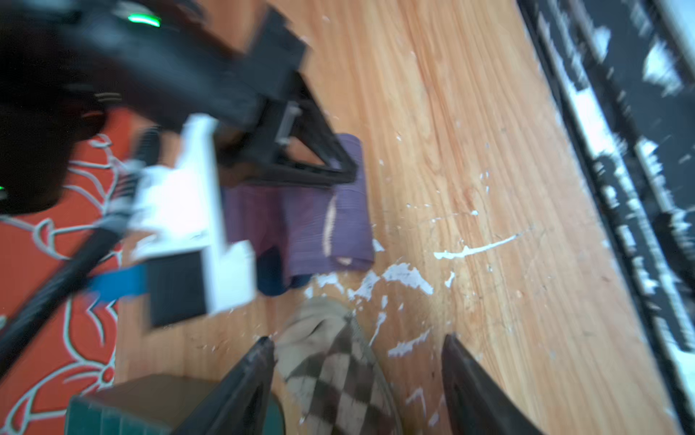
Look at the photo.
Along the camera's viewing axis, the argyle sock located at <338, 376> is 19.1cm out.
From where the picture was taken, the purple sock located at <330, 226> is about 18.9cm away.
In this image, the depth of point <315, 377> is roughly 20.2cm.
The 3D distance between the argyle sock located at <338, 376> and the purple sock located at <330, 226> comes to 11.1cm.
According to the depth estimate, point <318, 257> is 20.5cm from the camera.
